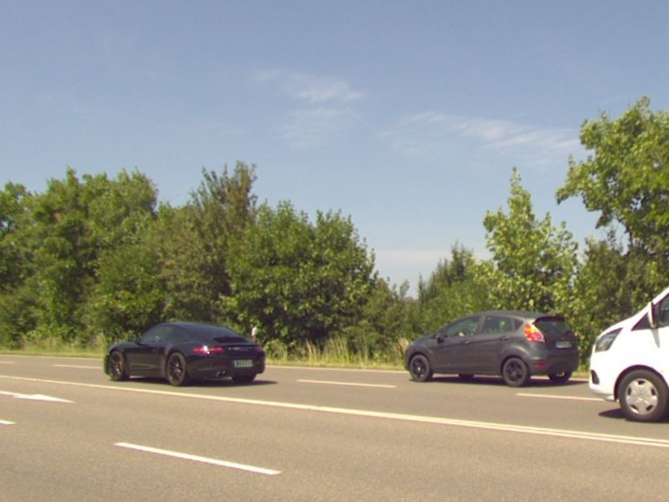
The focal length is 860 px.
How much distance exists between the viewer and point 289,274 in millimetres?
32135

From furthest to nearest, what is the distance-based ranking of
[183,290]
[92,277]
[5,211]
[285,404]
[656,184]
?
[5,211]
[92,277]
[183,290]
[656,184]
[285,404]

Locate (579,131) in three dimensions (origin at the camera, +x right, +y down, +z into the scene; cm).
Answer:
(680, -322, 2352)

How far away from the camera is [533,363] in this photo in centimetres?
1579

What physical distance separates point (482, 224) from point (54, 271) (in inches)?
989

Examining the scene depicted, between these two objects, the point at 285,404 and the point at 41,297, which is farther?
the point at 41,297

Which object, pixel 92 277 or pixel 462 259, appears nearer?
pixel 462 259

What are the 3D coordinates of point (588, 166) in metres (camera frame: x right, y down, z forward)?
(6.86, -2.23, 22.77)

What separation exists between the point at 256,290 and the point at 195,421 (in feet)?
65.5

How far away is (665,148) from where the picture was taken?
72.9 ft

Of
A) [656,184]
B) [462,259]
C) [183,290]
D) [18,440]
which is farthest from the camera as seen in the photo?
[183,290]

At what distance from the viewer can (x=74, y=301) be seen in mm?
44839

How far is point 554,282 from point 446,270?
18.8ft

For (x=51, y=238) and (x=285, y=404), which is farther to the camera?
(x=51, y=238)

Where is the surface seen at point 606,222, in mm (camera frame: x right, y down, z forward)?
(7628, -794, 23564)

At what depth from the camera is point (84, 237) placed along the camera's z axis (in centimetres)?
4422

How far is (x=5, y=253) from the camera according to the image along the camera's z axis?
51689 mm

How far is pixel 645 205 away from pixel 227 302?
18.7 m

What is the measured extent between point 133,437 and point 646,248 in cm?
1670

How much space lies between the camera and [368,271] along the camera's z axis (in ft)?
111

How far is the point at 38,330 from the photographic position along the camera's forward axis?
48708 millimetres

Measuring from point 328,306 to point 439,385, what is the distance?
1766 centimetres

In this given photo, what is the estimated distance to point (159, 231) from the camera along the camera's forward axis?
1656 inches
